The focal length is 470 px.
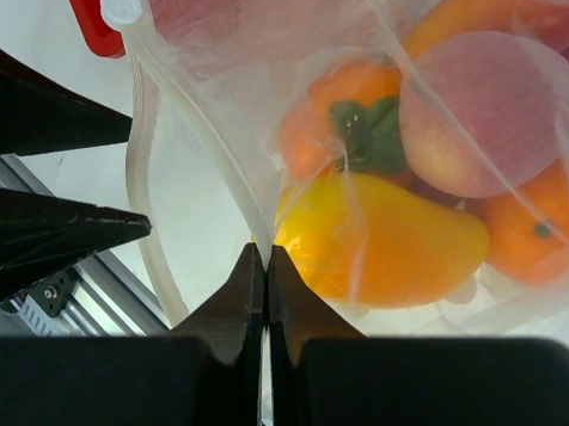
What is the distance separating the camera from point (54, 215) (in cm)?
18.4

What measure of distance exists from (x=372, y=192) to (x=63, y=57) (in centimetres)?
36.7

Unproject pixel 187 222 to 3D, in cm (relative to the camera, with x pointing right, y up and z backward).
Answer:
(-8.5, -0.8, -40.8)

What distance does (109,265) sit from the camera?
1.548ft

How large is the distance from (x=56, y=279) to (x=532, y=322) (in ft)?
1.464

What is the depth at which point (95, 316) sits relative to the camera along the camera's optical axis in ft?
1.616

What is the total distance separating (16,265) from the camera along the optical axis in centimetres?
19.8

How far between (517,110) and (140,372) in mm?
226

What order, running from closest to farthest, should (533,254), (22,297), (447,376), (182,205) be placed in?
(447,376) → (533,254) → (182,205) → (22,297)

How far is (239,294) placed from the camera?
0.101m

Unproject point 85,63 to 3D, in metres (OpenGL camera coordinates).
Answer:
(-0.188, 0.141, -0.429)

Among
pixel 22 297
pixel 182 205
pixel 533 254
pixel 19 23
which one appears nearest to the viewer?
pixel 533 254

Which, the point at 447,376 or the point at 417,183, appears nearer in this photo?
the point at 447,376

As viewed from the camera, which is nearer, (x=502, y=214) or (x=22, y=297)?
(x=502, y=214)

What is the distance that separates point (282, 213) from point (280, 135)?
4.8 cm

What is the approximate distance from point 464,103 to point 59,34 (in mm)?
394

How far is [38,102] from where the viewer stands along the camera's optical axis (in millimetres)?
213

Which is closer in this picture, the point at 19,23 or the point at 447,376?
the point at 447,376

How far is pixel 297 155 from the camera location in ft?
0.766

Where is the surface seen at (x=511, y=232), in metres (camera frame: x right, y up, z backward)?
(0.111, -0.009, -0.232)

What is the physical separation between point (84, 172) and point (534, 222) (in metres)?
0.396

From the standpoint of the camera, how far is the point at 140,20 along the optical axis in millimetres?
170

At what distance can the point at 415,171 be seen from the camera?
0.220 m
